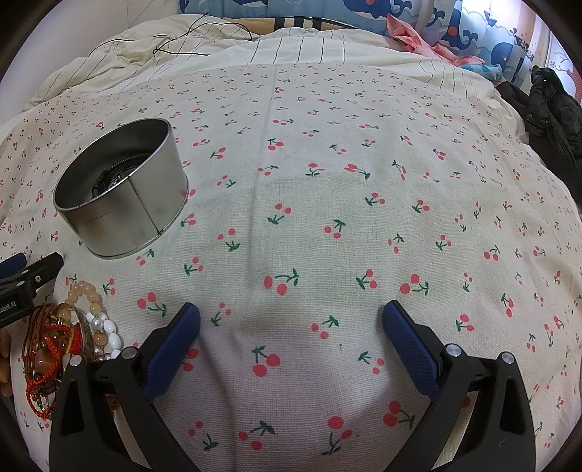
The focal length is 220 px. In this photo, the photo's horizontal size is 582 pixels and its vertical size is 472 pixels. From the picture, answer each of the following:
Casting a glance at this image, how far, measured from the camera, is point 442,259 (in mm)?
117

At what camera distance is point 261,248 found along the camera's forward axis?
0.115 meters

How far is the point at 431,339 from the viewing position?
0.229ft

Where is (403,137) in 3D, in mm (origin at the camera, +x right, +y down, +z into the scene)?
(102, -96, 170)

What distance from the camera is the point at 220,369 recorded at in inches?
3.29

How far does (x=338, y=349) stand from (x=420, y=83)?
1.691 feet

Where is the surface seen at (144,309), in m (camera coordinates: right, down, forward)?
(-0.078, 0.036, 0.097)

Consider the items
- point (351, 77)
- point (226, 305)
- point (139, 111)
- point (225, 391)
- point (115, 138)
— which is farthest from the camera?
point (351, 77)

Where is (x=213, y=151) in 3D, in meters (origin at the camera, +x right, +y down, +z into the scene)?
(-0.065, -0.075, 0.167)

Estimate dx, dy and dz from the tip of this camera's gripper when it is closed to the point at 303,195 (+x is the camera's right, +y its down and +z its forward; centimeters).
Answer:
(0.6, -6.5, 0.3)

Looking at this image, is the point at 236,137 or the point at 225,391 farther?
the point at 236,137

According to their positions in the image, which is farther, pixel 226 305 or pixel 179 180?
pixel 179 180

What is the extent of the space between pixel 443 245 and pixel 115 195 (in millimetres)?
192

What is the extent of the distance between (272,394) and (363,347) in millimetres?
46

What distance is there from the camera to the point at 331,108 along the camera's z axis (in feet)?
0.698

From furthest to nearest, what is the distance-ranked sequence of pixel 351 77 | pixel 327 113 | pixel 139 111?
pixel 351 77, pixel 139 111, pixel 327 113

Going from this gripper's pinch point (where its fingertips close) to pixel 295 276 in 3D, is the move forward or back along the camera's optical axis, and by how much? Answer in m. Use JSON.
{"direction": "back", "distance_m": 0.019}

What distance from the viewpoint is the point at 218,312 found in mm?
99

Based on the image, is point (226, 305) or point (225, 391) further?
point (226, 305)

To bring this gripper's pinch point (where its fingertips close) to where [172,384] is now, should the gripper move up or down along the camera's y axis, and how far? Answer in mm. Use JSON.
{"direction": "down", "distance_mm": 29}

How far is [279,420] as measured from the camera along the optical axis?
0.227 ft

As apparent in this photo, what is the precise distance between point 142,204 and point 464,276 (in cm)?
19.7

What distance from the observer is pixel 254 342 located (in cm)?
9.1

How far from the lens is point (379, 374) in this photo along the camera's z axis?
0.267 ft

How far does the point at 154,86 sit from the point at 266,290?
47.6cm

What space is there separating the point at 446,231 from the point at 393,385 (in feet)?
0.340

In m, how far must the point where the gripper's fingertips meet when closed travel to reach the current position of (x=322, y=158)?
0.102
